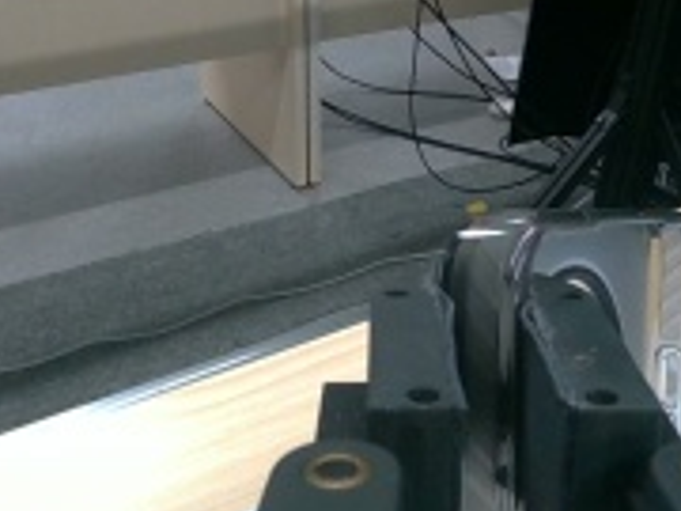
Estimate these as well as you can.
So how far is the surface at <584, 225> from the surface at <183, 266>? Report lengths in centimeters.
151.7cm.
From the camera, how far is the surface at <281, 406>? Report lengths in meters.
0.393m.
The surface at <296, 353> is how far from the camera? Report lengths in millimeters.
427mm.
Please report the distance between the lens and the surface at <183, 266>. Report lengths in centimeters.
159.6cm.
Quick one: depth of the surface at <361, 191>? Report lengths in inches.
71.8in.
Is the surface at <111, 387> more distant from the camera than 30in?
Yes.
